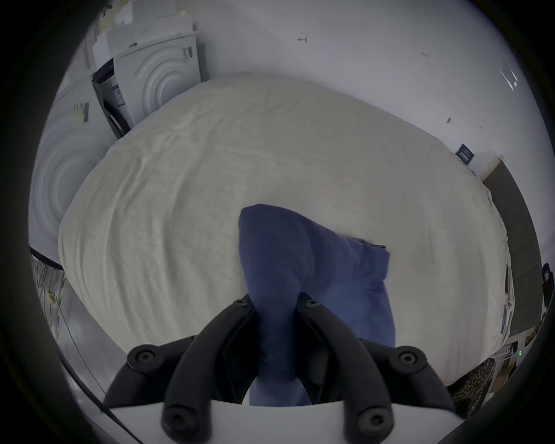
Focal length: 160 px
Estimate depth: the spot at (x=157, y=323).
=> Approx. 0.156 metres
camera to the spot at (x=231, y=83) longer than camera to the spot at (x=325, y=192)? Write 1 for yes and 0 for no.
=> 1
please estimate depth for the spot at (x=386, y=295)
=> Approx. 0.202 metres
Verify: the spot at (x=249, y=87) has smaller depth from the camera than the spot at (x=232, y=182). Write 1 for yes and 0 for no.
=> 0
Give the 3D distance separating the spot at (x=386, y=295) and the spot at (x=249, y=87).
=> Approx. 0.805 metres
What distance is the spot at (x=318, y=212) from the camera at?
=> Approx. 0.260 metres
